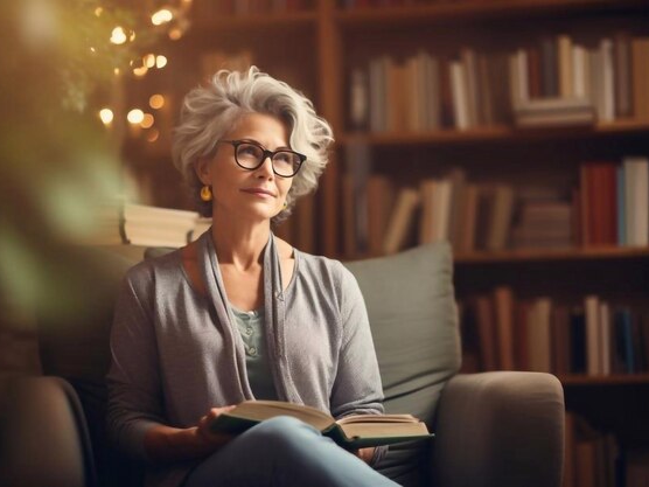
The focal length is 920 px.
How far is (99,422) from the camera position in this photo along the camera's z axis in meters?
1.94

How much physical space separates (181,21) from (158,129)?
0.75 meters

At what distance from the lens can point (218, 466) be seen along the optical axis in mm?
1519

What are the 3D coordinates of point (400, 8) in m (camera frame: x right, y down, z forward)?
(0.27, -0.83, 3.27)

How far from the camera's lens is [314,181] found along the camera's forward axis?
2008 millimetres

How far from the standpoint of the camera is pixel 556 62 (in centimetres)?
321

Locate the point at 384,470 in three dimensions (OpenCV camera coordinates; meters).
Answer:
(0.12, 0.46, 1.87)

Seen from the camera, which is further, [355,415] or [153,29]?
[153,29]

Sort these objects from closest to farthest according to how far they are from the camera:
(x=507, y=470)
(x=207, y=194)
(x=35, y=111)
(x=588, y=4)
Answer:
(x=507, y=470)
(x=207, y=194)
(x=35, y=111)
(x=588, y=4)

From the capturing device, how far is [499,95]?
3306 millimetres

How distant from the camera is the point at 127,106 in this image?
3583 millimetres

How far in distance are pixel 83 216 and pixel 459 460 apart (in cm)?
115

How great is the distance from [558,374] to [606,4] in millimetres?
1316

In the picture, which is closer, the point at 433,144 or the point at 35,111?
the point at 35,111

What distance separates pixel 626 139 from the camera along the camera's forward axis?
11.2 ft

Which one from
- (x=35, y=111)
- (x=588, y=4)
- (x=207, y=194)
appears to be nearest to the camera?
(x=207, y=194)

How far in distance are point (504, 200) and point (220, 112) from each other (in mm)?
1623

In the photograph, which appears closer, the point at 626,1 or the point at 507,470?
the point at 507,470

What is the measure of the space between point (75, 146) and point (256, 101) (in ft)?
3.62

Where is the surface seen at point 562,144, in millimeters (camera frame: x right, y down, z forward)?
(891, -372, 3463)

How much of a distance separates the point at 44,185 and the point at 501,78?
5.53 feet

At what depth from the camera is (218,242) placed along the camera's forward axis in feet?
6.30

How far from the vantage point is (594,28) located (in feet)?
11.3
